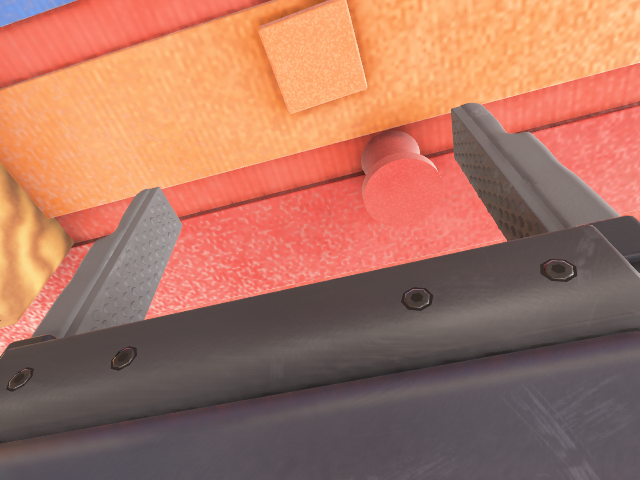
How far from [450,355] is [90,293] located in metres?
0.099

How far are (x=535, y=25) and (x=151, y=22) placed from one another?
306mm

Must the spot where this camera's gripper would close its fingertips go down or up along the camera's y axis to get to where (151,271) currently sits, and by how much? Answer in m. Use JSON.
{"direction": "down", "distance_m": 0.037}

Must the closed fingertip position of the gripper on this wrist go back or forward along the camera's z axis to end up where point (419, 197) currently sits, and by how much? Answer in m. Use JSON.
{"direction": "forward", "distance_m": 0.194}

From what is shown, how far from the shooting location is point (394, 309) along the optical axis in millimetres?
62

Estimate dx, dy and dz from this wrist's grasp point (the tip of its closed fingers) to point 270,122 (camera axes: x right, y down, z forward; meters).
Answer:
(-0.039, -0.081, 0.211)

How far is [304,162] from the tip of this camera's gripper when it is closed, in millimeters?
251

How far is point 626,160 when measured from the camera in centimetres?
39.8

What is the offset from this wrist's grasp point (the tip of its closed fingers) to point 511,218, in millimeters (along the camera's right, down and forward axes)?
(54, 21, -52)

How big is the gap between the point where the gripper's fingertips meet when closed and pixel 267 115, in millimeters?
228

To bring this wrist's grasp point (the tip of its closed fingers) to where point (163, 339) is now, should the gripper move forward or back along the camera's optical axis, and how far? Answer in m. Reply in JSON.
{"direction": "back", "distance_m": 0.084}

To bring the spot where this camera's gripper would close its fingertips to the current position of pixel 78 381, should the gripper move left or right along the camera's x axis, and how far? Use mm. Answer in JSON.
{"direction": "left", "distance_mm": 35}

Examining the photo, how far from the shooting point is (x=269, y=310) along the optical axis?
0.225ft

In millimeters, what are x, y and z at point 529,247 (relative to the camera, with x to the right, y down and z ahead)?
(33, 1, 64)

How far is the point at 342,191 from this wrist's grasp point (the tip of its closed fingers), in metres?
0.260

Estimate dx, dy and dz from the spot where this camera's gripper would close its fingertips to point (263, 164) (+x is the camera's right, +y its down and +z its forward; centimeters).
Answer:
(-5.0, -4.9, 24.6)

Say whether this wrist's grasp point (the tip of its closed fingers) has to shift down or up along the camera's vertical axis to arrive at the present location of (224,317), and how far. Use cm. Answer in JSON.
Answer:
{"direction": "down", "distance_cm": 4.0}

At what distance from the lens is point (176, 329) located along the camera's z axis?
2.80 inches

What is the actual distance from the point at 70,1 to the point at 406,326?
0.371 meters

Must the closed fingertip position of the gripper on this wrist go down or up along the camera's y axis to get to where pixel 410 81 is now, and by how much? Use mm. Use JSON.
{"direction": "up", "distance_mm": 110}
